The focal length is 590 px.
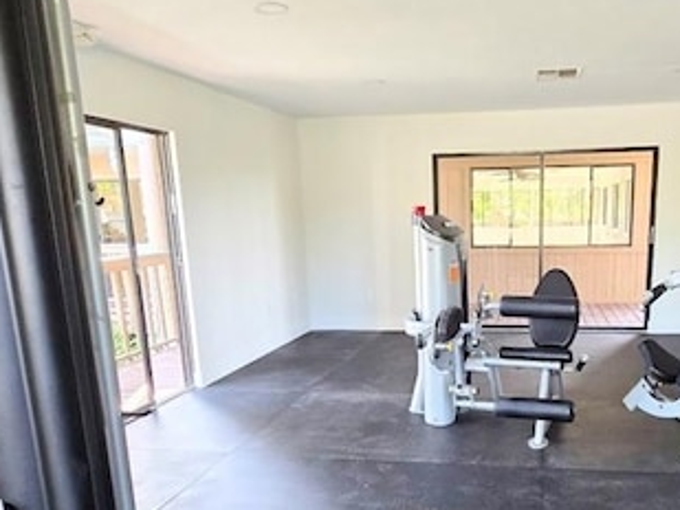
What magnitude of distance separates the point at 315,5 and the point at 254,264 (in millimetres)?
2962

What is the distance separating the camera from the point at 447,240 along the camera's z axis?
11.8ft

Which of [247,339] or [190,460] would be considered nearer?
[190,460]

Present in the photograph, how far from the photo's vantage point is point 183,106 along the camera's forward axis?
4.73 metres

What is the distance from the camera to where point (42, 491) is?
1252mm

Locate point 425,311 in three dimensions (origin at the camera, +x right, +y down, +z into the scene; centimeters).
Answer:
(54, 36, 354)

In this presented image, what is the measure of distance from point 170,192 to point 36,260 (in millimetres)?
3497

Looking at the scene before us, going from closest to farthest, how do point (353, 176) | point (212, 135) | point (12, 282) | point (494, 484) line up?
point (12, 282)
point (494, 484)
point (212, 135)
point (353, 176)

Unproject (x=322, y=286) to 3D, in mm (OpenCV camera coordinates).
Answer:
(-136, 407, 6748)

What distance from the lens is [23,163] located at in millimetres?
1228

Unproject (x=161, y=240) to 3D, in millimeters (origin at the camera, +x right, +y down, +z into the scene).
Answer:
(-1346, -56, 5087)

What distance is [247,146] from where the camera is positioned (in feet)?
18.4

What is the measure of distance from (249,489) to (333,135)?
14.6 ft

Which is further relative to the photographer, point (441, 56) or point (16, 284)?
point (441, 56)

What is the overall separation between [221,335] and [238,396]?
712mm

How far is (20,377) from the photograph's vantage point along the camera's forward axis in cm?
123

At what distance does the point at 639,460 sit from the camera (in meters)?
2.78

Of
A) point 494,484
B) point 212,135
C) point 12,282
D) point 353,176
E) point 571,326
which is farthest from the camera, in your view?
point 353,176

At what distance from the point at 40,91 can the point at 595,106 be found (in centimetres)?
548

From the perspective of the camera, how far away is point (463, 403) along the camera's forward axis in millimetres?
3487

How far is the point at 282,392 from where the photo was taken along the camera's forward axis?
4485 millimetres

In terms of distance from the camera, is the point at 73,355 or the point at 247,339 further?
the point at 247,339

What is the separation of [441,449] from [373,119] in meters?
4.14
